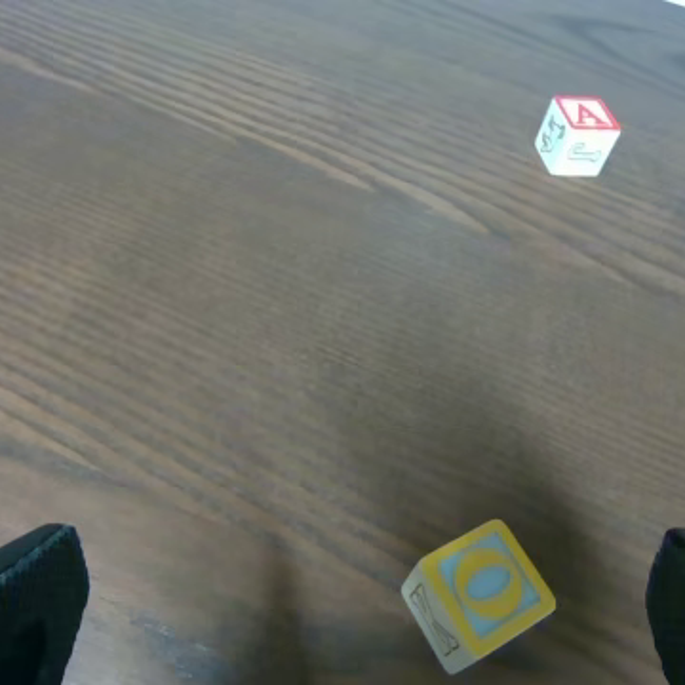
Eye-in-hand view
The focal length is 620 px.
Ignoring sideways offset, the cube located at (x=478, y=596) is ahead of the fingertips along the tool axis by 2.0 in.
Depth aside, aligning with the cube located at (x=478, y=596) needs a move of 1.3 in to the right and 2.6 in down.
